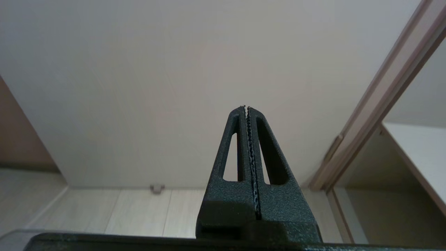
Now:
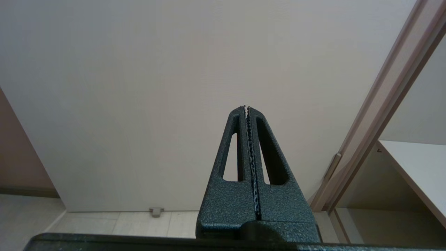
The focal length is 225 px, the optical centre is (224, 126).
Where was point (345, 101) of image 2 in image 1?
[351, 82]
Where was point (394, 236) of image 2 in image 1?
[390, 216]
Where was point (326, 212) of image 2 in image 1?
[324, 191]
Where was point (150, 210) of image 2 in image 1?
[151, 187]
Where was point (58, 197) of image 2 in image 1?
[59, 173]
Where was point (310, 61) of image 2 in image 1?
[317, 39]
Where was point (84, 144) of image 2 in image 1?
[82, 122]
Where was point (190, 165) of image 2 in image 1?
[189, 144]
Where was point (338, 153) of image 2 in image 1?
[339, 135]
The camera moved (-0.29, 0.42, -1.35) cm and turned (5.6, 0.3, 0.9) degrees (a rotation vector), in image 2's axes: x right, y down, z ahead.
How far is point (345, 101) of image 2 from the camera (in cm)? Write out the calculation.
Same point in image 1: (351, 82)
Lens distortion: small
With the camera's turn undone = (351, 82) rotated by (-5.6, -0.3, -0.9) degrees = (347, 103)
Disparity in x = 347 - 345 = 2 px, too small to triangulate
Depth by eye: about 58.2 cm
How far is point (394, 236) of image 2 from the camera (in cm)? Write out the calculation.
Same point in image 1: (390, 216)
Lens distortion: small
With the camera's turn undone = (390, 216) rotated by (-5.6, -0.3, -0.9) degrees = (397, 239)
Disparity in x = 397 - 394 = 3 px, too small to triangulate
Depth by eye: about 78.8 cm
